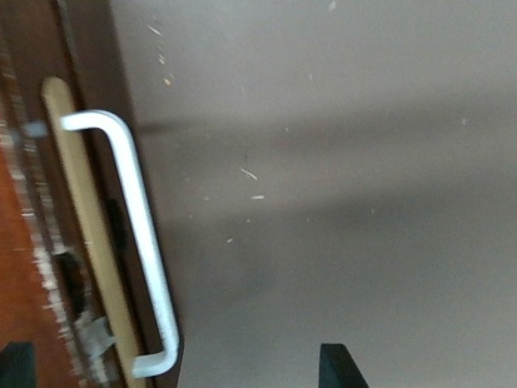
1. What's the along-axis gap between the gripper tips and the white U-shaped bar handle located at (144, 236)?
~4.0 inches.
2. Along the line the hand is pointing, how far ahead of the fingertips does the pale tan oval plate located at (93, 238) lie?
~4.1 inches.
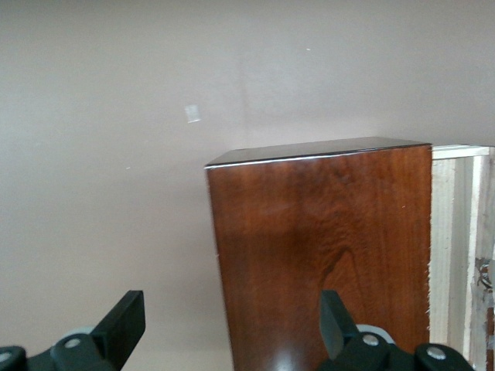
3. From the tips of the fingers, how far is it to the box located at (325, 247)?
~8.7 inches.
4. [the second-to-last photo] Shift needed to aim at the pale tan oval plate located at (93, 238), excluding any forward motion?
2.0 inches left and 0.8 inches up.
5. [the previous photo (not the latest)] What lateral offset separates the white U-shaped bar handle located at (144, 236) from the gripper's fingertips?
0.9 inches left.
